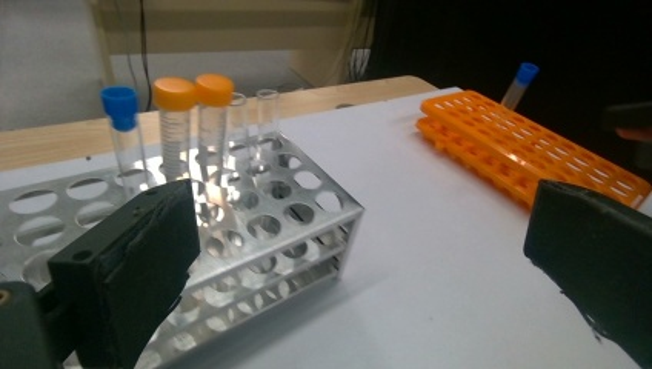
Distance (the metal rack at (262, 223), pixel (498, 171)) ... 30.6 centimetres.
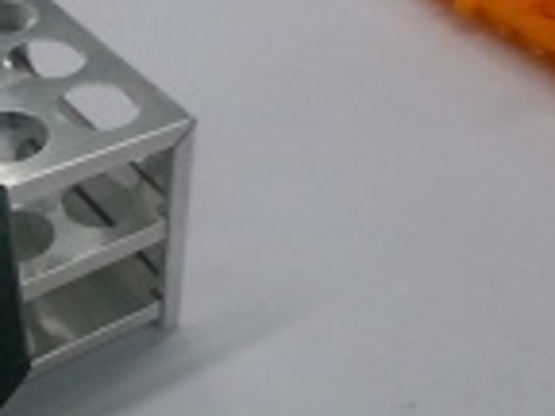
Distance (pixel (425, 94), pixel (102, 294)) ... 18.9 centimetres.
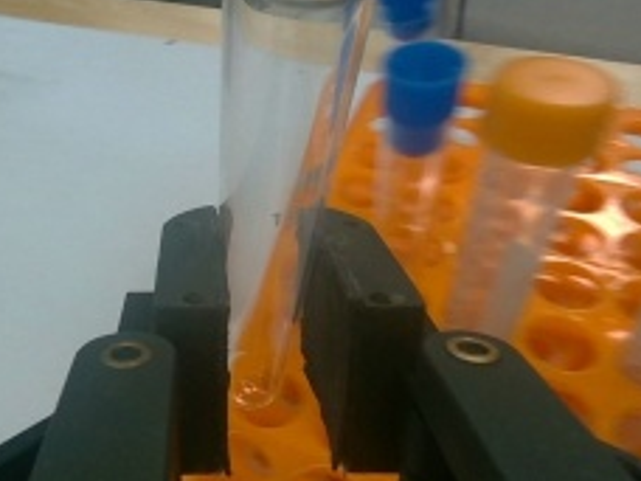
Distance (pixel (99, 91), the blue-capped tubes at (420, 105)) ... 28.7 centimetres.
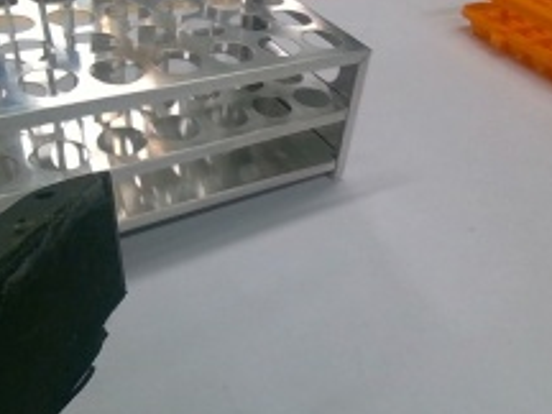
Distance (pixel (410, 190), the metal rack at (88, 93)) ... 17.0 centimetres.
